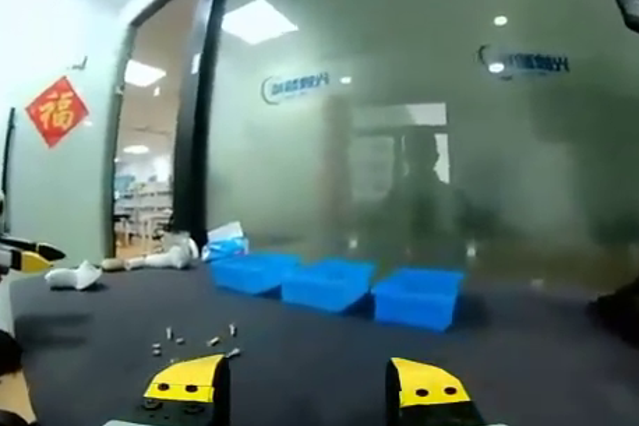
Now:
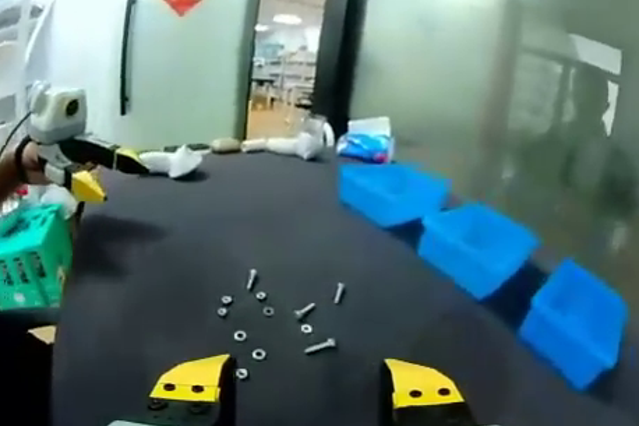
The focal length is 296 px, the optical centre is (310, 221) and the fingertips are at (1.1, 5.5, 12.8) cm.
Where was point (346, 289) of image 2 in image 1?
[237, 328]
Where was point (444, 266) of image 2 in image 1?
[305, 300]
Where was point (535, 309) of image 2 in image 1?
[378, 295]
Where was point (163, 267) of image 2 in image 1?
[101, 338]
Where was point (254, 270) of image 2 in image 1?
[169, 328]
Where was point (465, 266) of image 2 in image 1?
[323, 294]
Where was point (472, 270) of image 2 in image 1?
[329, 295]
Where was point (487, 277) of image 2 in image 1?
[343, 295]
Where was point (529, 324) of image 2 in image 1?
[380, 308]
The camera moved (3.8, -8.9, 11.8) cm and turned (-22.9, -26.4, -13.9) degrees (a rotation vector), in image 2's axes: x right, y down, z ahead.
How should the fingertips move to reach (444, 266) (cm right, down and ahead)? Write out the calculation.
Match in image 1: (305, 300)
Lens distortion: small
Without the rotation = (305, 300) rotated by (22.9, 26.4, 13.9) degrees = (443, 194)
Parallax in y = 194 - 266 = -72 px
Pixels from centre = 194 - 221 = -27 px
Depth = (focal length * move down - pixels from centre * move ahead) / parallax = (296 * (-8.9) - (-27) * 11.8) / (-72) = (-2634.4 - (-318.6)) / (-72) = -2315.8 / (-72) = 32.2 cm
Right of the camera ≈ 15.7 cm
Down from the camera ≈ 5.3 cm
From the fingertips = (right, down, depth) - fingertips = (15.7, 5.3, 32.2) - (1.1, 5.5, 12.8) = (14.6, -0.2, 19.4) cm
Between the fingers? no
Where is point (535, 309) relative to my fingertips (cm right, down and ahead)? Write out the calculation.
Match in image 1: (378, 295)
Lens distortion: too large to triangulate
Depth ≈ 22.1 cm
Right of the camera ≈ 22.2 cm
Down from the camera ≈ 8.7 cm
From the fingertips = (right, down, depth) - fingertips = (22.2, 8.7, 22.1) - (1.1, 5.5, 12.8) = (21.1, 3.2, 9.3) cm
Between the fingers? no
